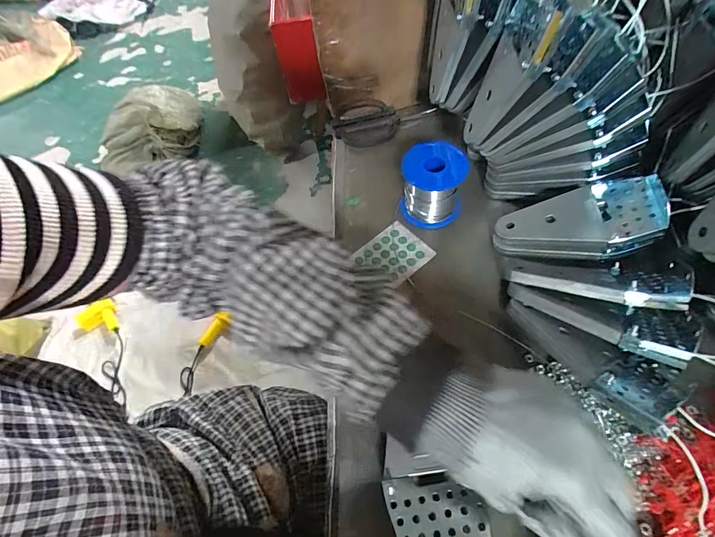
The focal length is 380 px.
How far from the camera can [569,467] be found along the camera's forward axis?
0.185m

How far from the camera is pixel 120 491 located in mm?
195

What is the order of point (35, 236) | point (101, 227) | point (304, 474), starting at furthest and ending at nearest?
point (304, 474) > point (101, 227) > point (35, 236)

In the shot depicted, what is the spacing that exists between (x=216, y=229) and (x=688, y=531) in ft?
1.247

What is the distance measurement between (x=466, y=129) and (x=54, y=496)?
393 mm

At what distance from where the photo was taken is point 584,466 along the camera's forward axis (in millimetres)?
187

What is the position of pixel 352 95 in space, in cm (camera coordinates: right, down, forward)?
(-0.7, -23.5, 51.6)

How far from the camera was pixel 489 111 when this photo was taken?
337 millimetres

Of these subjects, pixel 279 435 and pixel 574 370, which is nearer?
pixel 574 370

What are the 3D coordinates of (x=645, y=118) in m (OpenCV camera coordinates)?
(0.244, -0.127, 0.323)

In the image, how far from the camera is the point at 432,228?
0.421 m

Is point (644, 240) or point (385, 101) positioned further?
point (385, 101)

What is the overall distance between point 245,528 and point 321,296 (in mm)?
237

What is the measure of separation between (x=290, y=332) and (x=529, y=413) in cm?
15.0

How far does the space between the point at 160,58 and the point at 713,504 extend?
2872mm

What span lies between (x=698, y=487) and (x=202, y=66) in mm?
2429

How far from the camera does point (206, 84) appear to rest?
2.044 meters

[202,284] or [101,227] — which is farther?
[202,284]

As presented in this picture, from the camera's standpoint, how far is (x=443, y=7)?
1.169 ft

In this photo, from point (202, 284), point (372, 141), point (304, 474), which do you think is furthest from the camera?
point (372, 141)

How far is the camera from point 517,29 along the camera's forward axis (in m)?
0.315

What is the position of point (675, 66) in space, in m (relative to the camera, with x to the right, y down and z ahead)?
(0.269, -0.171, 0.322)

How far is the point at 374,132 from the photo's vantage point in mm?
506
